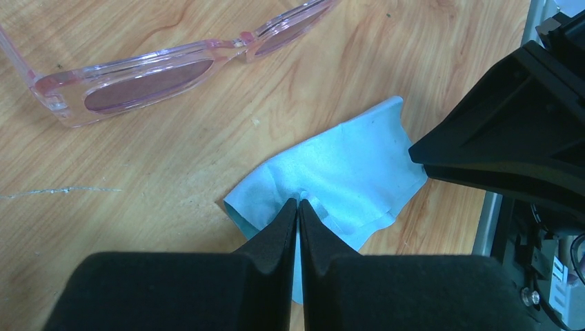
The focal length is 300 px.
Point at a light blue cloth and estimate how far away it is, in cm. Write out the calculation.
Pixel: (348, 170)
Edge pixels: (307, 140), (360, 247)
Span in pixels = √((360 - 307)² + (247 - 140)²) = 119 px
Real span ≈ 6.9 cm
Distance from the camera = focal length × real span / span in pixels = 300 × 6.9 / 119 = 17.4 cm
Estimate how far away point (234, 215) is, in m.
0.143
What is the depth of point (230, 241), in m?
0.141
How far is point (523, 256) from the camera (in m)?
0.245
